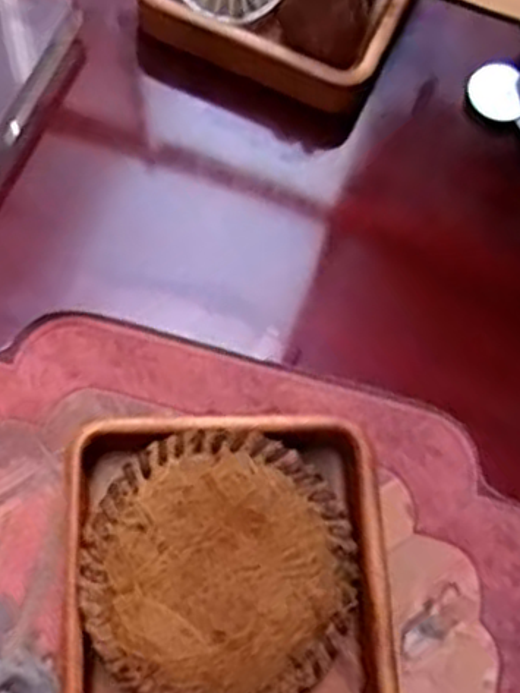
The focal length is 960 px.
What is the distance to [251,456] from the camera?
458 millimetres

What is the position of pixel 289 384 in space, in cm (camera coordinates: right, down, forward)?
(1.5, 2.0, 51.4)

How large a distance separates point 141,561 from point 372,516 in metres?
0.112

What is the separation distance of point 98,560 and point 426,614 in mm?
166

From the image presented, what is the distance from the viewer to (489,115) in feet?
1.891

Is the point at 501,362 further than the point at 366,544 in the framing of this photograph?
Yes

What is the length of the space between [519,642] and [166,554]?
179 millimetres

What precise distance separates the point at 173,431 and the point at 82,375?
0.077 m

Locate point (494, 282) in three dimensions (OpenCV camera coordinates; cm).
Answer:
(15.4, -4.3, 64.9)

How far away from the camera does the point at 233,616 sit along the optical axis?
1.456 feet

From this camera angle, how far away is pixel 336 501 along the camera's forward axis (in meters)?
0.466

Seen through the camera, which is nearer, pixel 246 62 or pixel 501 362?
pixel 246 62

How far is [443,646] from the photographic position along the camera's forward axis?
0.484 m

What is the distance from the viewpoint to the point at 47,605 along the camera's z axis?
46.8 cm

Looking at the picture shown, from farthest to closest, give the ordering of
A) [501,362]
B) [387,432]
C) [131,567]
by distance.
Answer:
[501,362] → [387,432] → [131,567]

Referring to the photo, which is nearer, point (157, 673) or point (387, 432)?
point (157, 673)

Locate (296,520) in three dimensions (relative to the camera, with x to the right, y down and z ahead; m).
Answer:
(0.016, 0.081, 0.459)

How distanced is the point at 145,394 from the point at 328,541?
0.122 metres

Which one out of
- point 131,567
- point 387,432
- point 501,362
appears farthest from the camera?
point 501,362

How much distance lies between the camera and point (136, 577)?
43.3 cm

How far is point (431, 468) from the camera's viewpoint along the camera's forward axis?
0.508 m

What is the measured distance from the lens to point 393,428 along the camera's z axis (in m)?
0.512

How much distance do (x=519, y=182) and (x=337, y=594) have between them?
317 mm
